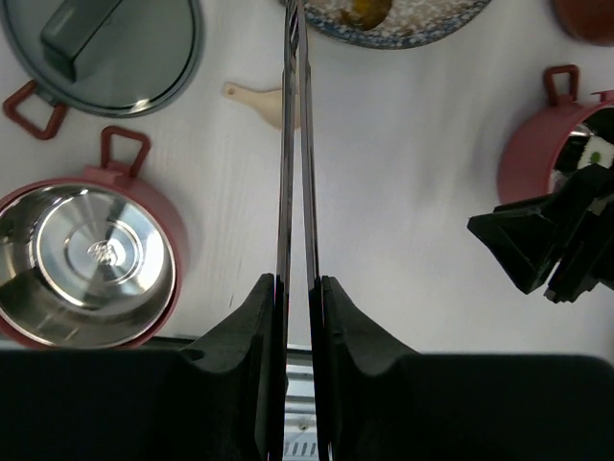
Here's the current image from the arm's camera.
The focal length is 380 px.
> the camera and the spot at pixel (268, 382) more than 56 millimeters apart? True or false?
True.
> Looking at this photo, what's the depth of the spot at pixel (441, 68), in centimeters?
36.1 centimeters.
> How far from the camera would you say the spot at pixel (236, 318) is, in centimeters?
9.6 centimeters.
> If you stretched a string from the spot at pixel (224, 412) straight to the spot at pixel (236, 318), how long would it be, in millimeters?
43 millimeters.
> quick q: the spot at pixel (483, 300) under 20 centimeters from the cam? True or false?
False.
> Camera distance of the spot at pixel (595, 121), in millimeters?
381 millimeters.
